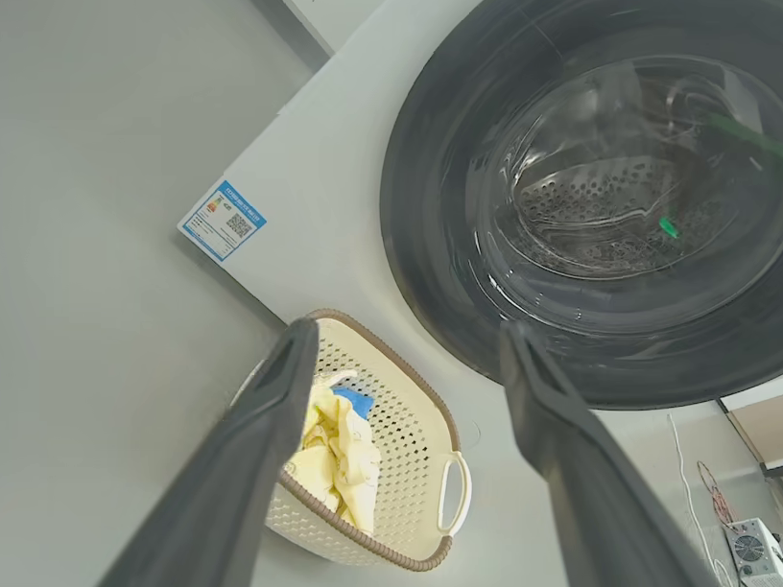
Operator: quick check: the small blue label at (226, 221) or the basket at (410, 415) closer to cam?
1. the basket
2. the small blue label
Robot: 2
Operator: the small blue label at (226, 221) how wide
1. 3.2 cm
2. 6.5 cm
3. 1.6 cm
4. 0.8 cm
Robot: 2
